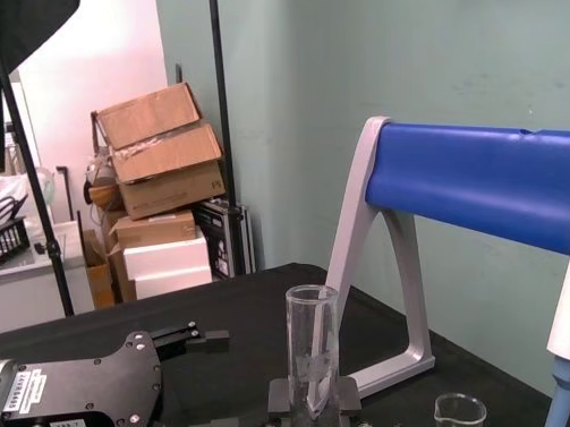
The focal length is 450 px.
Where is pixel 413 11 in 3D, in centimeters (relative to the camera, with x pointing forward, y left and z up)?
(86.6, -24.5, 38.5)

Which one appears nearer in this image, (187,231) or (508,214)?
(508,214)

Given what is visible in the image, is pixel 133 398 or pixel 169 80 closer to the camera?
pixel 133 398

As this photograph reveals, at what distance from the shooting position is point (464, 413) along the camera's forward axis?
0.366 meters

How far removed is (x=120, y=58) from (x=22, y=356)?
222.6cm

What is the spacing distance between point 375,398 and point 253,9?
132.9 cm

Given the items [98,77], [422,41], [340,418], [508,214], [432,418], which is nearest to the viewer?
[340,418]

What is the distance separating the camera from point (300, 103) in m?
1.296

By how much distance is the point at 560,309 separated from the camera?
0.713ft

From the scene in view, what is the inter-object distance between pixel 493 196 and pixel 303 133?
1049 mm

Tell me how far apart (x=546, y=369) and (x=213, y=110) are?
64.42 inches

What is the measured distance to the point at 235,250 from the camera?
1323 mm

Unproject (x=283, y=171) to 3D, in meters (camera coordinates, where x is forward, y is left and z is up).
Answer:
(1.469, 0.004, 0.136)

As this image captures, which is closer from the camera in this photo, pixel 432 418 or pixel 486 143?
pixel 486 143

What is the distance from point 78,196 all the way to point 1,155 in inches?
59.56

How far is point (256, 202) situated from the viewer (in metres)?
1.710

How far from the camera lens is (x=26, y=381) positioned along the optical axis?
293 millimetres

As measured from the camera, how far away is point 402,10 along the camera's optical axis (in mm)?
889

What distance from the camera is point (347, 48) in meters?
1.061

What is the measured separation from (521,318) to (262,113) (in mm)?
1055

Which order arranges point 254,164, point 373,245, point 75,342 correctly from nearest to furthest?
point 75,342 → point 373,245 → point 254,164

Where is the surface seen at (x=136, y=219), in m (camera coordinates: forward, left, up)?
(1.789, 0.595, -0.023)

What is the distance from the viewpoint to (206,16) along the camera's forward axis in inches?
72.92
